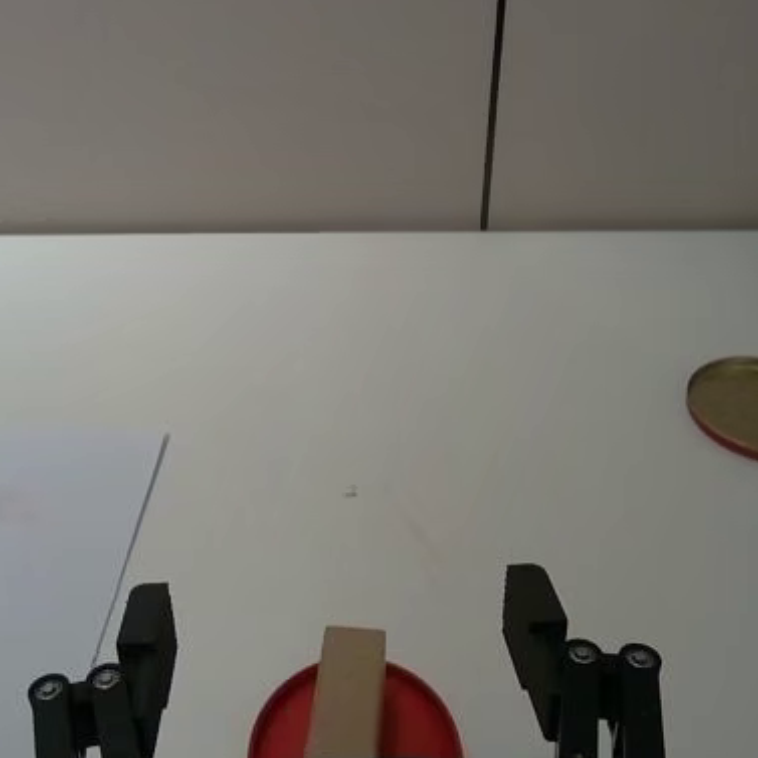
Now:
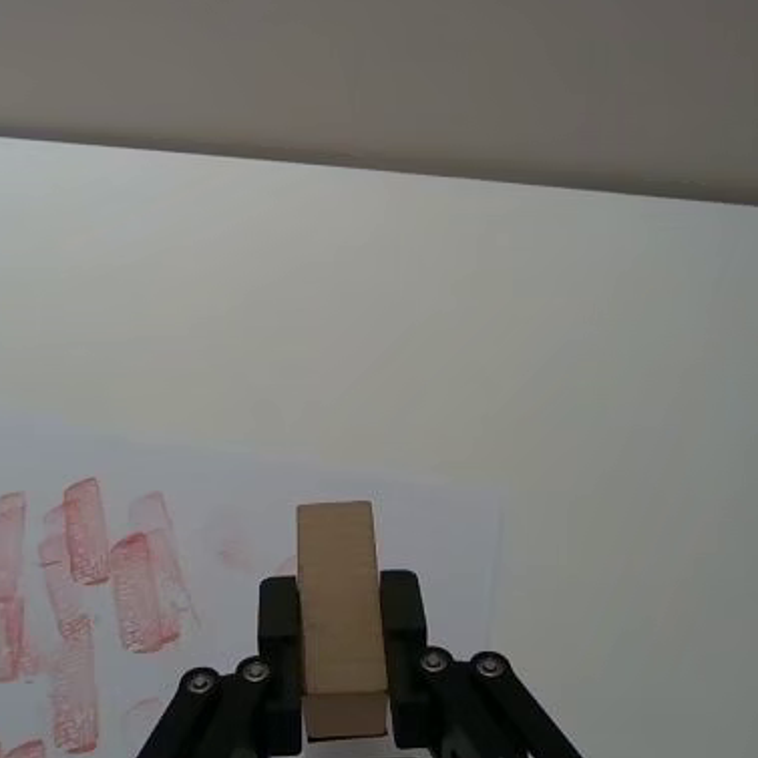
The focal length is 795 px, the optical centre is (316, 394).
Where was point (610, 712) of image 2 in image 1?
[219, 557]
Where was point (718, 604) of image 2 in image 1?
[310, 483]
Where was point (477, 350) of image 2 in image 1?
[166, 344]
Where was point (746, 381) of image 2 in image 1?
[358, 342]
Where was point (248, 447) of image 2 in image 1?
out of view
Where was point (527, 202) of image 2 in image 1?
[223, 244]
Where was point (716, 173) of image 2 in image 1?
[364, 211]
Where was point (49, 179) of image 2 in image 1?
out of view
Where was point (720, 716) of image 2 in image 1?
[296, 550]
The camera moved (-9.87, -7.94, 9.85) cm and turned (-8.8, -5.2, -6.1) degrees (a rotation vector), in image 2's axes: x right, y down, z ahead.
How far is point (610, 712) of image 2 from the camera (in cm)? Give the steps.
In image 1: (219, 557)
Lens distortion: small
Without the rotation = (219, 557) rotated by (8.8, 5.2, 6.1) degrees = (283, 425)
Shift in x = 283 - 610 = -327 px
Pixels from centre = 283 - 316 = -33 px
Depth = (focal length × move right - pixels from centre × move ahead) / shift = (795 × (-9.87) - (-33) × 9.85) / (-327) = (-7846.65 - (-325.05)) / (-327) = -7521.6 / (-327) = 23.0 cm
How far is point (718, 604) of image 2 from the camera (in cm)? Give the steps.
In image 1: (310, 483)
Lens distortion: small
Without the rotation = (310, 483) rotated by (8.8, 5.2, 6.1) degrees = (379, 363)
Shift in x = 379 - 718 = -339 px
Pixels from centre = 379 - 316 = 63 px
Depth = (focal length × move right - pixels from centre × move ahead) / shift = (795 × (-9.87) - 63 × 9.85) / (-339) = (-7846.65 - 620.55) / (-339) = -8467.2 / (-339) = 25.0 cm
